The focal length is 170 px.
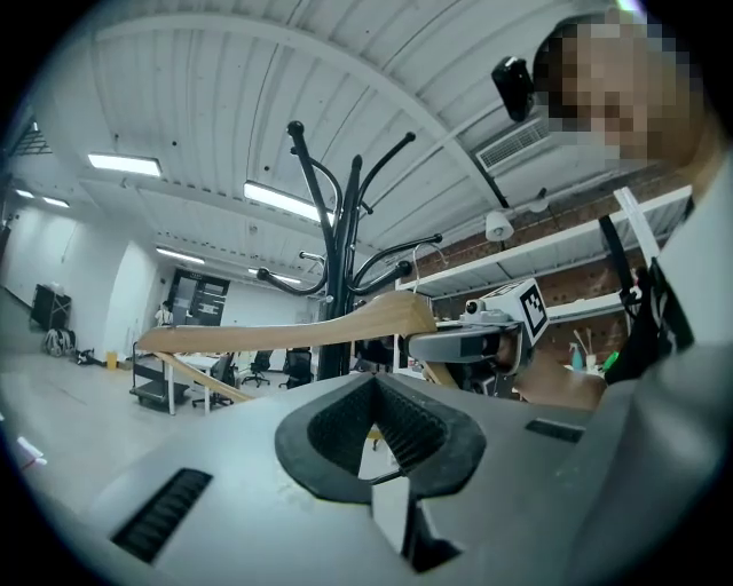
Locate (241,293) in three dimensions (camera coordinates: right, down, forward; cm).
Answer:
(-393.8, 6.0, 455.5)

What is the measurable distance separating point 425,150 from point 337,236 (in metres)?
1.68

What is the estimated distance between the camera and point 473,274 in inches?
54.95

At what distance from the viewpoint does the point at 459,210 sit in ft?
6.58

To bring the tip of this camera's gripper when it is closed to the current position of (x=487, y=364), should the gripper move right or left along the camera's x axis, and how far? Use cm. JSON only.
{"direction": "right", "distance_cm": 13.6}

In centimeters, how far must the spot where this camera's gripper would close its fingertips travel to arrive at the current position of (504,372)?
16.5

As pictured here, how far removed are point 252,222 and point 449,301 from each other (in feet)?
10.53

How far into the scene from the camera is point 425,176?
5.321 ft

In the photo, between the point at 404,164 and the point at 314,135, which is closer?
the point at 314,135

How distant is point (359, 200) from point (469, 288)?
1.89 meters

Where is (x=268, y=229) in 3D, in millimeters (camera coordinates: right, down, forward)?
(-1748, -1068, 2627)

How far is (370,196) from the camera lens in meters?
1.95

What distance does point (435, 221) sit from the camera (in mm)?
2285

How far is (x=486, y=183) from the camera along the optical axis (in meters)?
1.34

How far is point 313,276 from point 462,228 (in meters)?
3.65

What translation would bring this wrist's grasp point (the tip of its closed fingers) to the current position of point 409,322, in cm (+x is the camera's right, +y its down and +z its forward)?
(3.3, -2.1, 6.8)

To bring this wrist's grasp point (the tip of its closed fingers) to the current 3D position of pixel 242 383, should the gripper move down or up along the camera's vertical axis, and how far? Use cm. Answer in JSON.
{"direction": "down", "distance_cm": 207.8}

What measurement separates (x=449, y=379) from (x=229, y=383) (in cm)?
313.6

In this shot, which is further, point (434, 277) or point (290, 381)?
point (290, 381)

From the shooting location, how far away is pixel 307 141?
1.27 meters

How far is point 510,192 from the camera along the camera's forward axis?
1.26 m

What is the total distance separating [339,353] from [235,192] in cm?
274.8

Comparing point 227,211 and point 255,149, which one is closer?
point 255,149

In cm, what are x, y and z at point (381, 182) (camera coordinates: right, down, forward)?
(12.5, -121.6, 174.0)

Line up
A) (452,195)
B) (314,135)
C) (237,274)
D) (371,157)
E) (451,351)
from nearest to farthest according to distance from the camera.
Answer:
(451,351) → (314,135) → (371,157) → (452,195) → (237,274)

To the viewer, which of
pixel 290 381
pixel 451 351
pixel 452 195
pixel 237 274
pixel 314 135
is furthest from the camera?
pixel 237 274

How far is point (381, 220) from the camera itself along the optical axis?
239.2 centimetres
